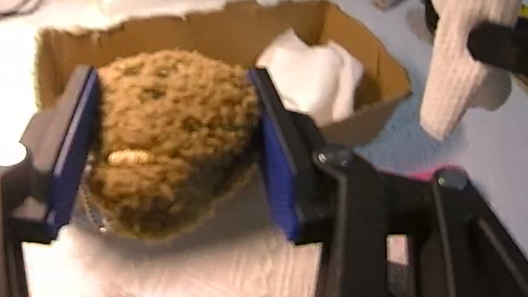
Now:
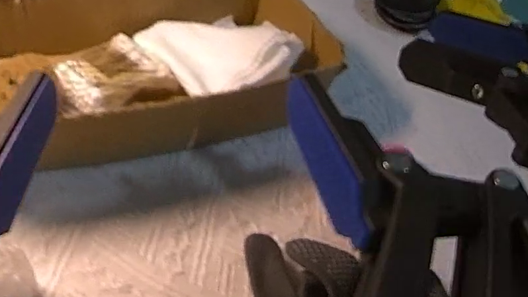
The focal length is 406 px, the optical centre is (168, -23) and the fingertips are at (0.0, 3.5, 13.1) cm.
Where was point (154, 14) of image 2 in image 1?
[229, 45]
